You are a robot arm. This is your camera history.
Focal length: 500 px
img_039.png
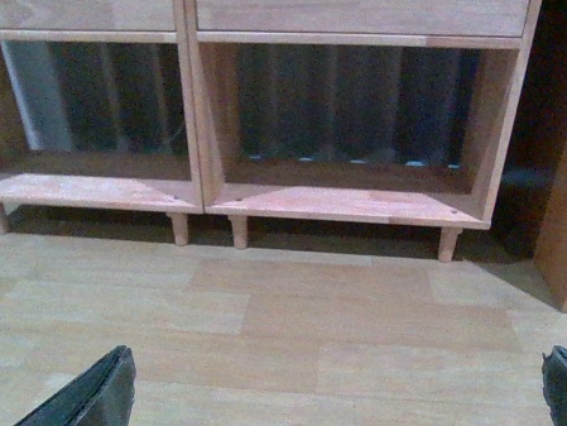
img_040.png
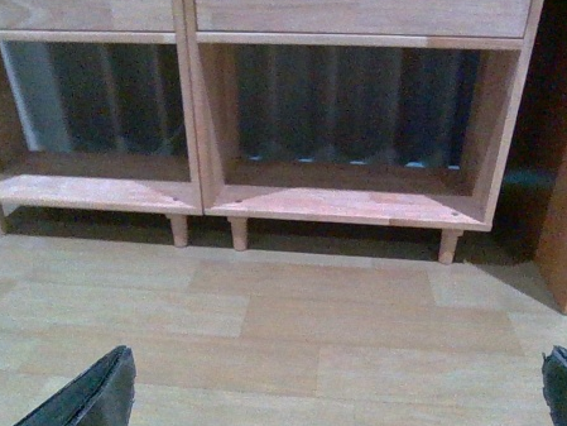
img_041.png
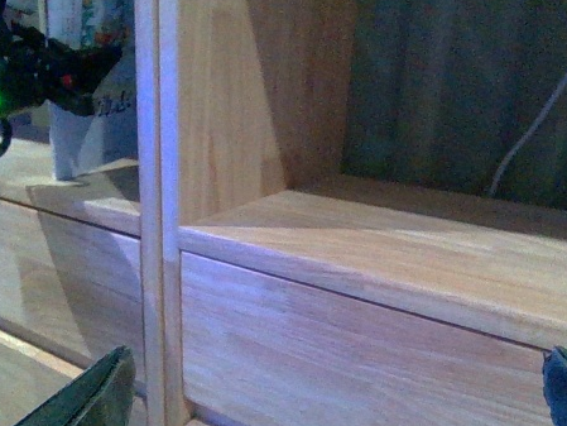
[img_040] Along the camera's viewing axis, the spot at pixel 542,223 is 102 cm out.
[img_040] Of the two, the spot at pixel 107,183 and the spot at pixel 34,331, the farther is the spot at pixel 107,183.
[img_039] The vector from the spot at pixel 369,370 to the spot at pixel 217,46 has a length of 70 cm.
